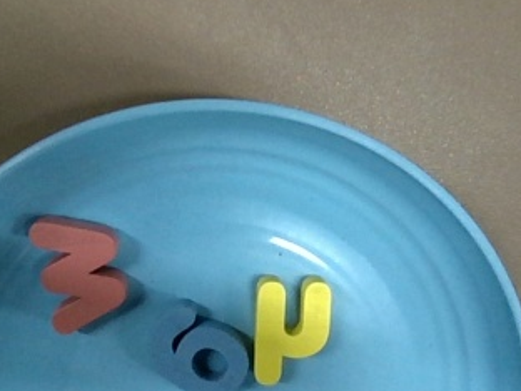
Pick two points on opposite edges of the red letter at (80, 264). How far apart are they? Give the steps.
True size ≈ 3.2 cm
Edges: (69, 220), (96, 321)
Size in the image = √((96 − 69)² + (321 − 220)²) = 105 px
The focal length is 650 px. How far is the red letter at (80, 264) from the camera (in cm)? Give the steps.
Depth = focal length × true size / size in the image = 650 × 3.2 / 105 = 19.8 cm
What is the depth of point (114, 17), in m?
0.19
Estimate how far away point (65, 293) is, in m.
0.19
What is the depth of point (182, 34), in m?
0.19
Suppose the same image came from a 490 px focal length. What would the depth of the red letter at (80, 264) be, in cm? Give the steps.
Depth = focal length × true size / size in the image = 490 × 3.2 / 105 = 14.9 cm
